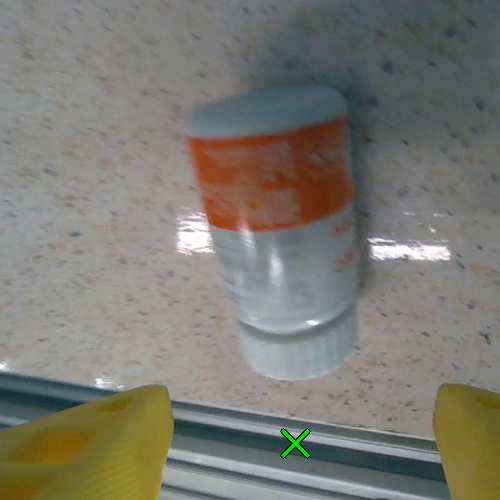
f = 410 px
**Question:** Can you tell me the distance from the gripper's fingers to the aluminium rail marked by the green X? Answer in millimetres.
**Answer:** 140 mm

